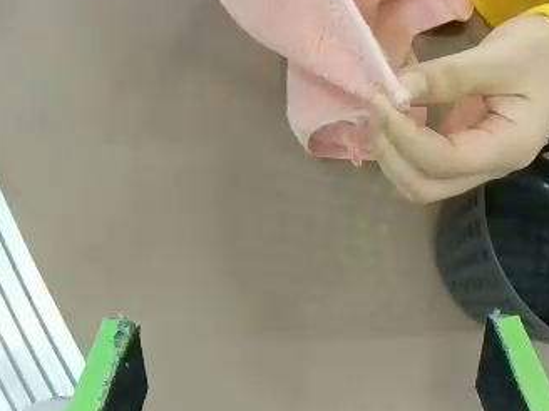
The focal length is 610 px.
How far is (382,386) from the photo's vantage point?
0.609 meters

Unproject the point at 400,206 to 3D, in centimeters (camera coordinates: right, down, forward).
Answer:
(13.7, 0.2, 65.0)

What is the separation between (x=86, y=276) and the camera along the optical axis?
608 mm

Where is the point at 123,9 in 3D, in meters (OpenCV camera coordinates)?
(-0.179, -0.229, 0.673)

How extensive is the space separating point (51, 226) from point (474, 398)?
489mm

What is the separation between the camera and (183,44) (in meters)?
0.669

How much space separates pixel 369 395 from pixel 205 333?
0.594ft

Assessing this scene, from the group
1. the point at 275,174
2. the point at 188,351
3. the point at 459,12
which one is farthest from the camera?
the point at 459,12

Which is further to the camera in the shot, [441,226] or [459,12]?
[459,12]

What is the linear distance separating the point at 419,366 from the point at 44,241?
0.417 metres

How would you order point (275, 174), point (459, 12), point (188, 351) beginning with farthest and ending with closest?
point (459, 12) → point (275, 174) → point (188, 351)

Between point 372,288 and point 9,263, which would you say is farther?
point 9,263

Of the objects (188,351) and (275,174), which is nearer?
(188,351)

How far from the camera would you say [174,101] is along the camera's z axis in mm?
654

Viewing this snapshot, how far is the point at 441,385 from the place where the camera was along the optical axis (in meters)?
0.614

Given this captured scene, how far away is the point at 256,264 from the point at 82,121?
0.247m

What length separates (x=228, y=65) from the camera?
2.192 feet

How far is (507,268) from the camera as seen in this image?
643 mm

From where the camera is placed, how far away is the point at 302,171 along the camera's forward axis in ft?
2.130

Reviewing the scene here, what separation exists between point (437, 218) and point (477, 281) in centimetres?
14.9

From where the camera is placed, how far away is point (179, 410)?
1.931 feet

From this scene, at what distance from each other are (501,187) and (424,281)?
14.4 centimetres

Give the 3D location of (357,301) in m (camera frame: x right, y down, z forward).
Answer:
(0.086, 0.101, 0.626)
